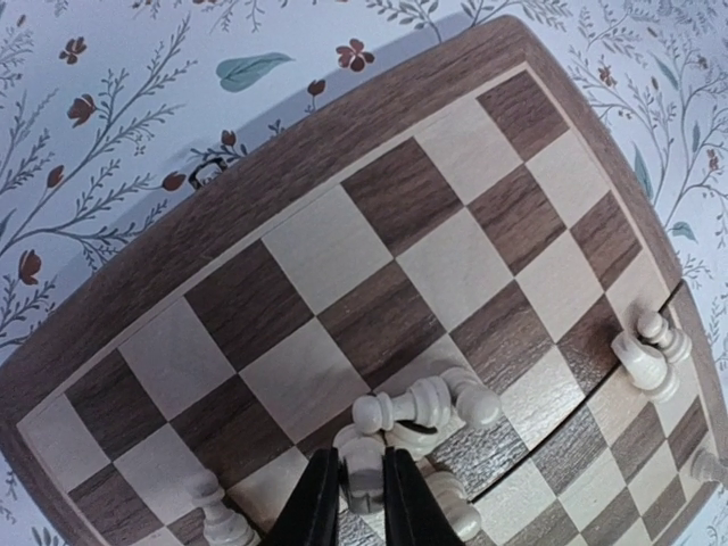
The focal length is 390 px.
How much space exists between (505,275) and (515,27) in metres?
0.107

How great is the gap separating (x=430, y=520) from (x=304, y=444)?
0.204 ft

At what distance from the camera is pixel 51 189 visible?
13.1 centimetres

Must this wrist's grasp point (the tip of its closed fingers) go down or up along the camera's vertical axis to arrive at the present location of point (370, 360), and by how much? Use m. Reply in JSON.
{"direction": "up", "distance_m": 0.023}

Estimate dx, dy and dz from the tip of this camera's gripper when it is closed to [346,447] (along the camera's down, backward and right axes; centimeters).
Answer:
(-0.3, -0.4, -0.4)

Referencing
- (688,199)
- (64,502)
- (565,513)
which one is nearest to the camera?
(64,502)

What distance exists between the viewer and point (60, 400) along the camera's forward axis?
0.104 metres

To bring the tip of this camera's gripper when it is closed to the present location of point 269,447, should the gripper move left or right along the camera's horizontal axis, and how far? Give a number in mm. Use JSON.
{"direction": "left", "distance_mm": 30}

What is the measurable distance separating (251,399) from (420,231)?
7.6 centimetres

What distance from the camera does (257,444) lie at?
0.112 metres

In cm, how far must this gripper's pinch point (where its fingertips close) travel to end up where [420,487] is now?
2.6

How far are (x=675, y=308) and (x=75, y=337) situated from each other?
242 millimetres

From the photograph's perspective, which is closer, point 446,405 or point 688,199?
point 446,405

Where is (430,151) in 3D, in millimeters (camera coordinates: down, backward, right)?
(-39, -126, 23)

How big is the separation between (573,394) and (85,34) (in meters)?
0.274

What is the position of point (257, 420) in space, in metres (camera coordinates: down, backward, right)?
(0.048, -0.113, -0.033)

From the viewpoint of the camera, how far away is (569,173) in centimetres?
13.2

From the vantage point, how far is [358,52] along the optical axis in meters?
0.151

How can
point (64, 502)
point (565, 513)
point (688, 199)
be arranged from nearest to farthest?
1. point (64, 502)
2. point (565, 513)
3. point (688, 199)

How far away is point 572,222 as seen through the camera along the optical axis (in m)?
0.131

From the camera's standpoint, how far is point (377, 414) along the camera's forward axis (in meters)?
0.104

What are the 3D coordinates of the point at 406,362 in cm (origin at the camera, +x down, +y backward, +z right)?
(3.0, -12.0, 1.4)

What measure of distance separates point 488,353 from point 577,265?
0.159 feet

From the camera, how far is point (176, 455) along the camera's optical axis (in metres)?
0.109

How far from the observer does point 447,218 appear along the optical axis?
0.409 feet

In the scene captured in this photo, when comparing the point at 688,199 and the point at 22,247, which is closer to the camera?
the point at 22,247
